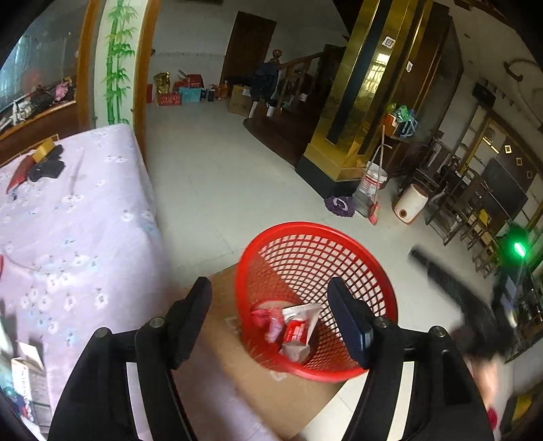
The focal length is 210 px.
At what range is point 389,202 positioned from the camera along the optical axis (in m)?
2.291

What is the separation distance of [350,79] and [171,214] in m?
1.718

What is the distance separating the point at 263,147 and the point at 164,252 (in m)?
2.354

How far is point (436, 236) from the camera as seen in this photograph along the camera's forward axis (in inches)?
83.14

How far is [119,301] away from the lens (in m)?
0.164

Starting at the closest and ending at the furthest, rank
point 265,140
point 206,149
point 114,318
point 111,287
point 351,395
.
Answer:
point 114,318 → point 111,287 → point 351,395 → point 206,149 → point 265,140

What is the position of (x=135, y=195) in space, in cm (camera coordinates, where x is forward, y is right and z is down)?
(27.9, -21.4, -4.8)

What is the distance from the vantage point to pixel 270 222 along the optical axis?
1.501 meters

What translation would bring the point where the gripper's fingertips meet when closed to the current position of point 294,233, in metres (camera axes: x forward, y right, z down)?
(0.151, 0.033, -0.024)

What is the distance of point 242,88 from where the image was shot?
9.143 ft

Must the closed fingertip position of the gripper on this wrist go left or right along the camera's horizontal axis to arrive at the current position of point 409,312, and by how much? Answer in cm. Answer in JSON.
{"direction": "right", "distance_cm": 102.7}

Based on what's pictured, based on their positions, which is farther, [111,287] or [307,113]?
[307,113]

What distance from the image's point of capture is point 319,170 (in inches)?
73.15

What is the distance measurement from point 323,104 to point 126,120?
2.613m

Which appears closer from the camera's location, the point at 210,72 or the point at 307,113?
the point at 307,113

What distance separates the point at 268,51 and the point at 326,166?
378.9cm

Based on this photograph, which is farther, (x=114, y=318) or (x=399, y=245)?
(x=399, y=245)

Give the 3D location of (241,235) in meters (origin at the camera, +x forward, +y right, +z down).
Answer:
(1.342, -0.188, 0.067)

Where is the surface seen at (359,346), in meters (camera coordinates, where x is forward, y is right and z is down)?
(0.066, 0.035, 0.047)

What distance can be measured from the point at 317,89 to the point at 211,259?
2.908 meters

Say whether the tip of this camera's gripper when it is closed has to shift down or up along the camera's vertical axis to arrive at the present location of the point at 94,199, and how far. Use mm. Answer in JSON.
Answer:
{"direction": "up", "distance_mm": 78}

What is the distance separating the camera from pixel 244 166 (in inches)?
76.89

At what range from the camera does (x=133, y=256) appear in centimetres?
20.2

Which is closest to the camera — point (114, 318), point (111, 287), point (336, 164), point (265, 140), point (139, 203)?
point (114, 318)

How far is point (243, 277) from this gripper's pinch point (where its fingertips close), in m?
0.081

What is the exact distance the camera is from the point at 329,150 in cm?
171.2

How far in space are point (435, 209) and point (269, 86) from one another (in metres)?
3.066
